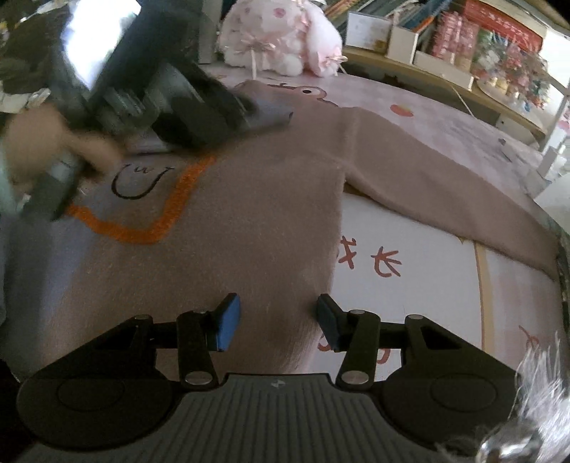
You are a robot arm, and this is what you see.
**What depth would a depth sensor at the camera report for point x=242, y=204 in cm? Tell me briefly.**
Close to 20.6 cm.

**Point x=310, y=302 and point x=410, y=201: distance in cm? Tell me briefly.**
Roughly 14.4 cm.

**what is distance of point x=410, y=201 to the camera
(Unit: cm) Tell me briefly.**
21.9 cm or so.

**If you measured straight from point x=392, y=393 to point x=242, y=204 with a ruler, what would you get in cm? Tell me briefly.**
They're about 17.7 cm apart.

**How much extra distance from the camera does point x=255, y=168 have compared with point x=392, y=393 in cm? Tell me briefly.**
About 18.2 cm.

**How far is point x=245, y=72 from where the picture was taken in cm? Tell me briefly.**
The camera is 40.3 cm from point x=245, y=72.

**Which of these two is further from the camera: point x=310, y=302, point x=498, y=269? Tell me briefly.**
Point x=498, y=269 is the farther one.

